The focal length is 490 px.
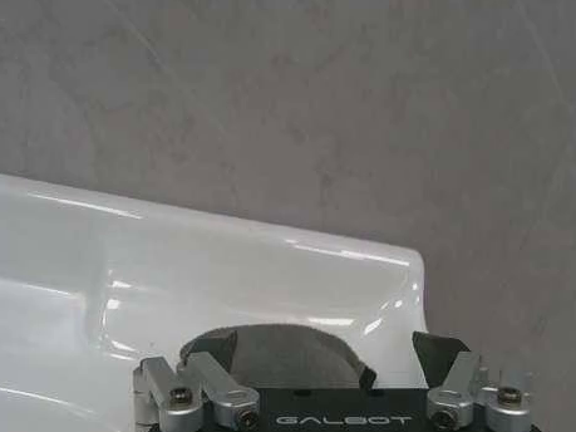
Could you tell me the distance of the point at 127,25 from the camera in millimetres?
308

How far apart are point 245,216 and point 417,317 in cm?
13.9

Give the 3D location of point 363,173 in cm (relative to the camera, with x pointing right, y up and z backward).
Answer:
(5.3, 2.9, -34.3)

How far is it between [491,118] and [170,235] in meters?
0.232

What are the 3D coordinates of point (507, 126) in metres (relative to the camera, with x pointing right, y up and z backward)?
(0.149, 0.061, -0.330)

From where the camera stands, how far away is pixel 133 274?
331 millimetres

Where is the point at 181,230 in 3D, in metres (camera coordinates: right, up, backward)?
(-0.073, -0.010, -0.340)

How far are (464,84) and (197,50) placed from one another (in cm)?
17.4

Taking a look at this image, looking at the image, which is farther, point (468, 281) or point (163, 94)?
point (468, 281)

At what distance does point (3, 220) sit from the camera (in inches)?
13.10

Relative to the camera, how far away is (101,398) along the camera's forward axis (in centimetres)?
27.7

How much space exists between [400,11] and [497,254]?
0.623ft

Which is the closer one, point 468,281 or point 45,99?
point 45,99

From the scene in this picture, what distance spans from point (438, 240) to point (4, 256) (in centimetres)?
30.8

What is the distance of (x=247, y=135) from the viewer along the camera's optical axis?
1.094 feet

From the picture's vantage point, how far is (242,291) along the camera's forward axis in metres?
0.333

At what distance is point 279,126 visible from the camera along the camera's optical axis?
0.331 metres

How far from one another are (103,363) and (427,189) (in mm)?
243

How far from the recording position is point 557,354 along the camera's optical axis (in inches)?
15.83

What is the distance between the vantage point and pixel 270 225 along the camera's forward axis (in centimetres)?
35.7
